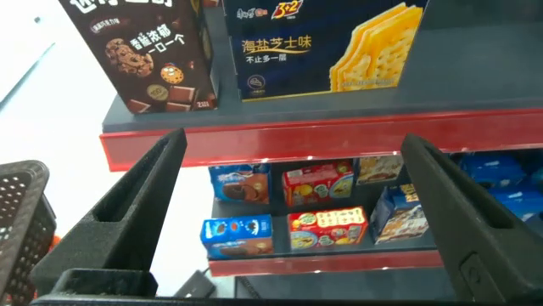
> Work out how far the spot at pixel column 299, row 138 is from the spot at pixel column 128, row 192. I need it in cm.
Roughly 18.0cm.
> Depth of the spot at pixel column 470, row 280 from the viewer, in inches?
3.2in, roughly.
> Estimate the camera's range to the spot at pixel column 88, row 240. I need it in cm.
I'd say 7.2cm.
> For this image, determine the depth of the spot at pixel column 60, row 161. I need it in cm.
Close to 136.3cm.
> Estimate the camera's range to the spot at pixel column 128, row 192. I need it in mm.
The spot at pixel column 128, row 192 sits about 90mm away.
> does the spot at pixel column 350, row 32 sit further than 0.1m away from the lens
yes
